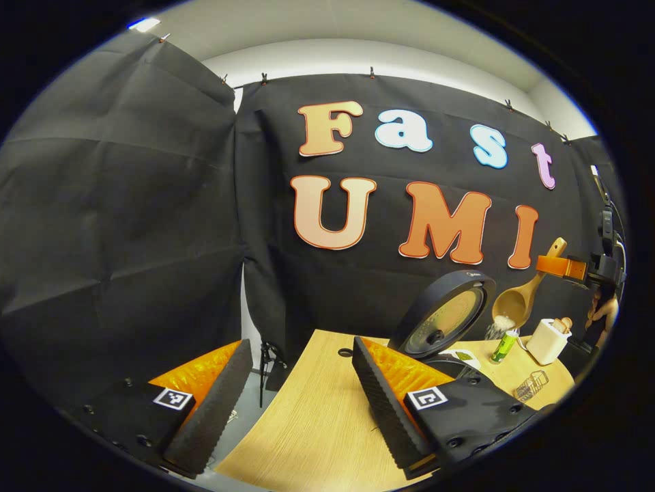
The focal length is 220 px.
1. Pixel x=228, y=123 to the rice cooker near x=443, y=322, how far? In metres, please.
1.178 meters
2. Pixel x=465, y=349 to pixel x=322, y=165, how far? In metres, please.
1.037 meters
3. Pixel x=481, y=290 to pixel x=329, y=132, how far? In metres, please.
0.825 meters
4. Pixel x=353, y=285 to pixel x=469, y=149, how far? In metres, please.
0.834 meters
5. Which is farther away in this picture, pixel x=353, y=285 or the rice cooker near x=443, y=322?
pixel x=353, y=285
